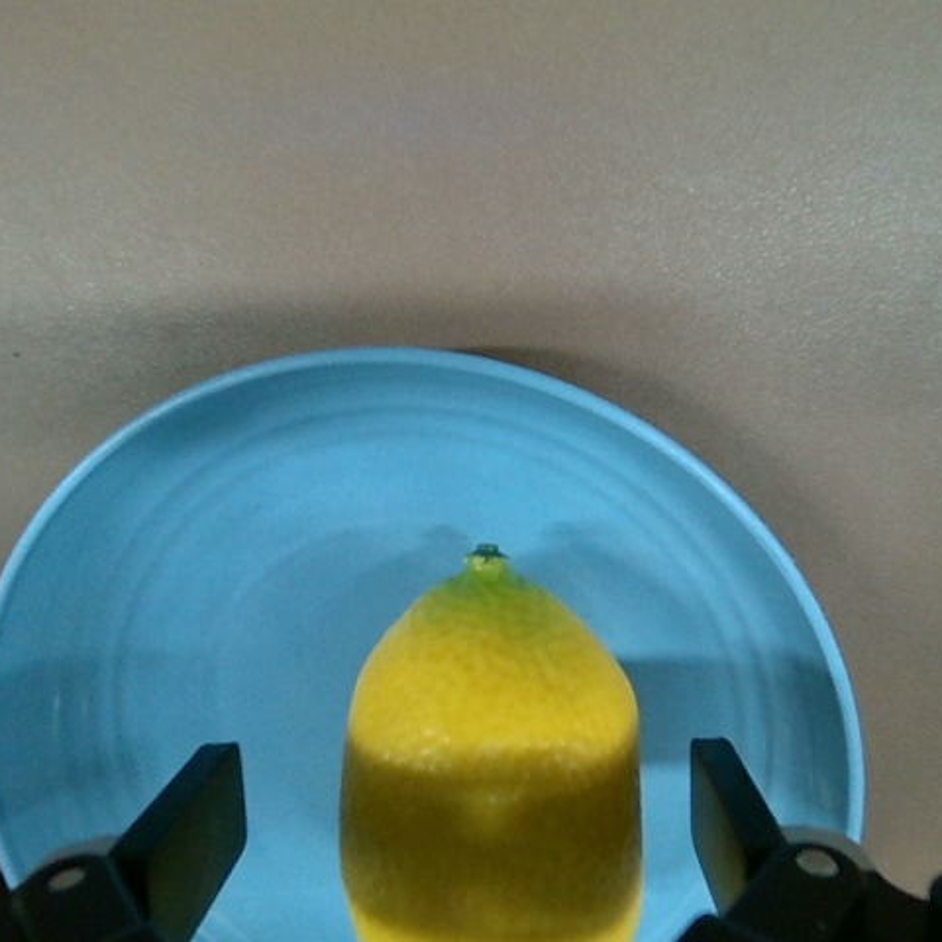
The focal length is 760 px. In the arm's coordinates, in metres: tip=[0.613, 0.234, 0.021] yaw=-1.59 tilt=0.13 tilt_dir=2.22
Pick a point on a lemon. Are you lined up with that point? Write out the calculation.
Lemon: pixel (489, 793)
Where the gripper would land: (468, 750)
Offset right in the image ≈ 0.010 m
Offset up in the image ≈ 0.013 m (measured in the arm's xy plane; from this camera angle, the point appears below the landing spot)
Image right, in the arm's axes = (cos(yaw), sin(yaw)) = (cos(-1.59), sin(-1.59)) = (-0.019, -1.000)
Image up, in the arm's axes = (-sin(yaw), cos(yaw)) = (1.000, -0.019)
Move = offset right * image right + offset up * image up = 0.010 * (-0.019, -1.000) + 0.013 * (1.000, -0.019) = (0.013, -0.010) m
Goal = tip + move = (0.613, 0.234) + (0.013, -0.010) = (0.626, 0.224) m
Length of the move = sqrt(0.013^2 + (-0.010)^2) = 0.016 m
Lined up (within 0.02 m)? 0.016 < 0.02, so yes
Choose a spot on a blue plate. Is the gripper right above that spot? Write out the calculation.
Blue plate: pixel (197, 593)
Where the gripper would land: (468, 750)
Offset right in the image ≈ -0.068 m
Offset up in the image ≈ 0.028 m
Image right, in the arm's axes = (cos(yaw), sin(yaw)) = (cos(-1.59), sin(-1.59)) = (-0.019, -1.000)
Image up, in the arm's axes = (-sin(yaw), cos(yaw)) = (1.000, -0.019)
Move = offset right * image right + offset up * image up = -0.068 * (-0.019, -1.000) + 0.028 * (1.000, -0.019) = (0.029, 0.067) m
Goal = tip + move = (0.613, 0.234) + (0.029, 0.067) = (0.642, 0.301) m
Length of the move = sqrt(0.029^2 + 0.067^2) = 0.073 m
Lined up (within 0.02 m)? 0.073 >= 0.02, so no
